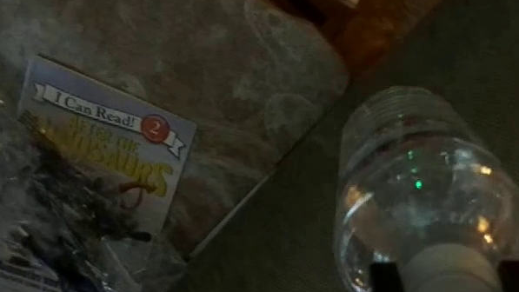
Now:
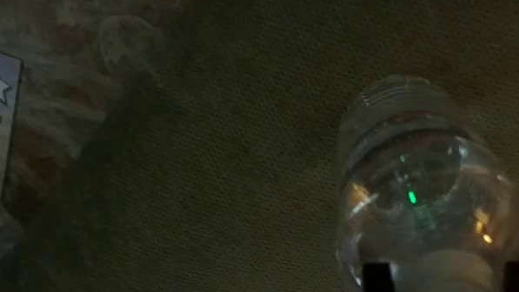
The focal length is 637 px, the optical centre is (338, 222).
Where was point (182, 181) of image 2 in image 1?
hidden
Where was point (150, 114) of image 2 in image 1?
[321, 177]
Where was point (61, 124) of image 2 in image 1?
[220, 178]
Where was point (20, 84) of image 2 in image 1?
[193, 143]
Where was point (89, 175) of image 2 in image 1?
[261, 224]
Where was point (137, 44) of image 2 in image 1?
[295, 117]
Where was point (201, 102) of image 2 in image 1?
hidden
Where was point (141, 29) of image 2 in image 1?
[300, 104]
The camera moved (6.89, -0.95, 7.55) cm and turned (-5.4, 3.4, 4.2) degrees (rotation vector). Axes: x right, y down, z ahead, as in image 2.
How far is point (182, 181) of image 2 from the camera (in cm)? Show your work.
Match in image 1: hidden, so can't triangulate
Depth by eye ≈ 37.6 cm
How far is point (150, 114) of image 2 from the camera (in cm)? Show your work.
Match in image 1: (321, 177)
Lens distortion: small
Corrected for the turn = (321, 177) rotated by (5.4, -3.4, -4.2) degrees = (277, 119)
Disparity in x = 277 - 150 = 127 px
Pixels from centre = 277 - 338 = -61 px
Depth = (focal length · move right - pixels from centre · move ahead) / disparity = (637 · 6.89 - (-61) · 7.55) / 127 = (4388.93 - (-460.55)) / 127 = 4849.48 / 127 = 38.2 cm
